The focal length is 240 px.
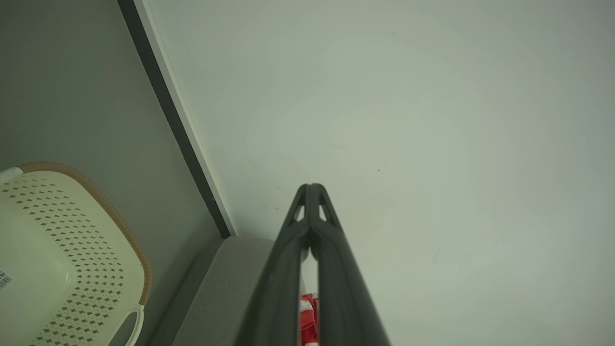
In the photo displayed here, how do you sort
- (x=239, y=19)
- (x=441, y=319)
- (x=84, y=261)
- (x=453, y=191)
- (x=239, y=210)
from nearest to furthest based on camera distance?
(x=84, y=261), (x=239, y=19), (x=453, y=191), (x=239, y=210), (x=441, y=319)

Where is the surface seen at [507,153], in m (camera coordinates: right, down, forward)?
(0.532, -0.083, 0.610)

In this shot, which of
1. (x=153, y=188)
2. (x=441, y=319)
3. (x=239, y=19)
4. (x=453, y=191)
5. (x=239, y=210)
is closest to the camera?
(x=239, y=19)

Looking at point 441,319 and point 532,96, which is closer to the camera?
point 532,96

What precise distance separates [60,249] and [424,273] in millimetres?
1055

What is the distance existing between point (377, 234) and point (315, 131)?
0.441 meters

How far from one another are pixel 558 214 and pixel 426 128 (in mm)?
510

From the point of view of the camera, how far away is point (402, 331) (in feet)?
3.886

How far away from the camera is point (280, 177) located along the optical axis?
0.718 m

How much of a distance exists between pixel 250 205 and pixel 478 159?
69.9cm

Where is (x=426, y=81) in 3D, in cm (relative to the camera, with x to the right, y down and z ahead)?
(27.9, -24.3, 54.6)

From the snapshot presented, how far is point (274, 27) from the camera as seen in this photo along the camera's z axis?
49.8cm

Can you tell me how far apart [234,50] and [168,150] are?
0.342 metres

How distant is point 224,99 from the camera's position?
0.591 meters

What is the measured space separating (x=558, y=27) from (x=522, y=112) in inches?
7.37

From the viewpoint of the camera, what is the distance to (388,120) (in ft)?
1.986

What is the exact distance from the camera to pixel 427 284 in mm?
943

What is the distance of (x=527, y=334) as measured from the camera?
89.5 centimetres

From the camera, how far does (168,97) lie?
0.588 metres

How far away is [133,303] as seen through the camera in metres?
0.391

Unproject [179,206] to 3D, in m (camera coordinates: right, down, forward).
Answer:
(-0.395, 0.068, 0.709)

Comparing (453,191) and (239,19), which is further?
(453,191)

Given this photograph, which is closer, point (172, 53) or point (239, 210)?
point (172, 53)
